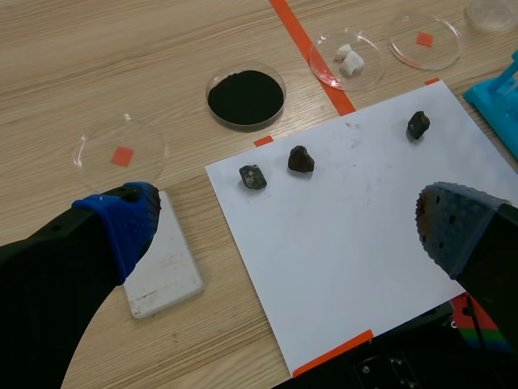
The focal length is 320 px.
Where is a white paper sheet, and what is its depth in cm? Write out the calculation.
Location: (356, 235)
Endpoints: (339, 118), (420, 314)
Span in pixels = sqrt((420 - 339)**2 + (314 - 118)**2) = 212 px
Actual span ~ 21.2 cm
Depth = focal length * actual span / span in pixels = 320 * 21.2 / 212 = 32.0 cm
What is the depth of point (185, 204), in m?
0.31
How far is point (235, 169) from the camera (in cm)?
32.8
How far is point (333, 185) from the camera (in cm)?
32.3
